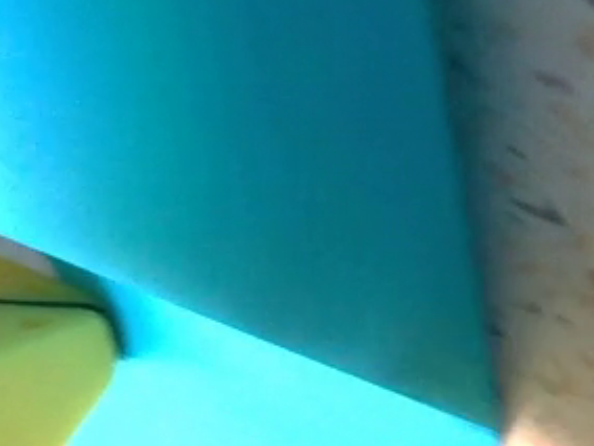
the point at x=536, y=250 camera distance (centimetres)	8.9
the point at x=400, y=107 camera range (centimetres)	9.1
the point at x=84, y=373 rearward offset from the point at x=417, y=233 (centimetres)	5.2
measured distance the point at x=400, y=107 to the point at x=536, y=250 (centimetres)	2.1
